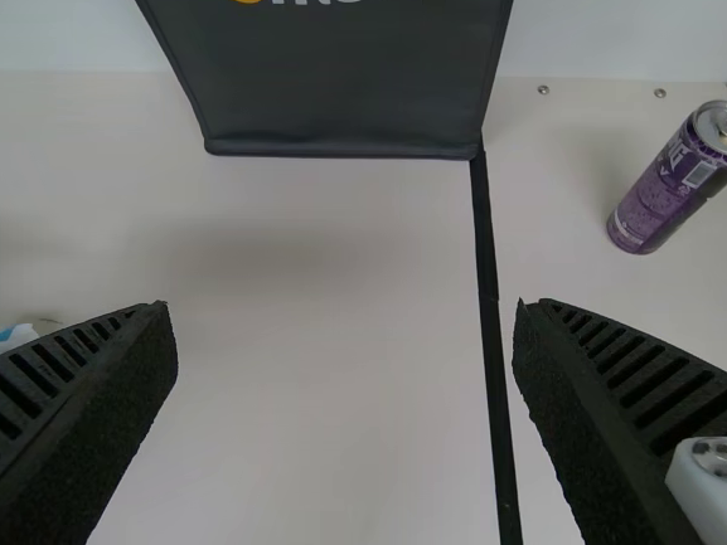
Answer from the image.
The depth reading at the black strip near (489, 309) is 0.463 meters.
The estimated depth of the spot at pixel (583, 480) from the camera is 0.077 meters.
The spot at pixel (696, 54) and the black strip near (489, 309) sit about 0.404 meters from each other.
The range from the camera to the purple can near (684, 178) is 0.385 meters.
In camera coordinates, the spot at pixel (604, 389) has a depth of 0.080 meters.
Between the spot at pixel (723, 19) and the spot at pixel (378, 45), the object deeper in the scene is the spot at pixel (723, 19).
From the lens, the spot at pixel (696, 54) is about 0.560 meters away.
